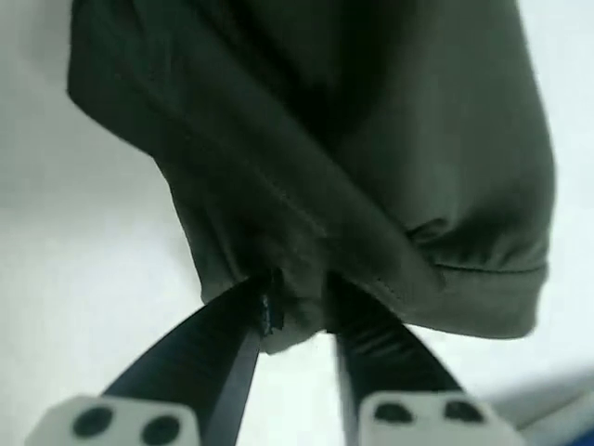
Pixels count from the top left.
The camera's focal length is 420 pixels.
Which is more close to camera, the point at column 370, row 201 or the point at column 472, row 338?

point at column 370, row 201

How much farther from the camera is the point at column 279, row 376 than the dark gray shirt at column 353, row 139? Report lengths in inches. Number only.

1.8

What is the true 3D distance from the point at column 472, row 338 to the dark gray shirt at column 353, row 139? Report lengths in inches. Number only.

3.8

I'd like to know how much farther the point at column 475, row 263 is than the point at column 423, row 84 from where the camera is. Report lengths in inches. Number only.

0.9

